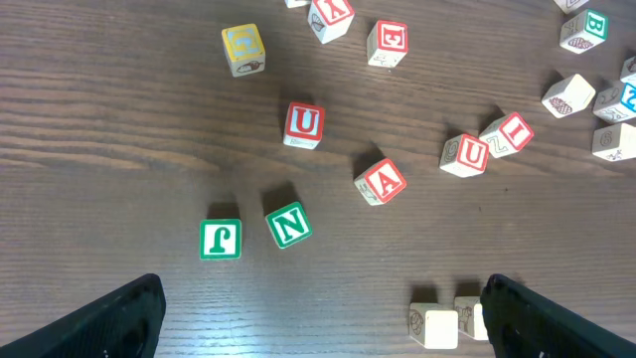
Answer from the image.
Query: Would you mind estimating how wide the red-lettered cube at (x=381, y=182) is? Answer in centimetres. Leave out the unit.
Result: 3.6
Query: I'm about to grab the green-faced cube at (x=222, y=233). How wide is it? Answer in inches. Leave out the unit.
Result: 1.2
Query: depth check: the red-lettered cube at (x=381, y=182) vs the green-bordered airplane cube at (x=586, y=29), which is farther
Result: green-bordered airplane cube
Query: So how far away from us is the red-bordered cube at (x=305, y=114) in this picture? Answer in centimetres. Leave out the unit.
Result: 27.2
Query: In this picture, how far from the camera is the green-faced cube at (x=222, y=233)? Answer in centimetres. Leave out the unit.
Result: 24.6
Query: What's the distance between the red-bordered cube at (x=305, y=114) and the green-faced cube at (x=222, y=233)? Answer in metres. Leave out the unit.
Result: 0.117
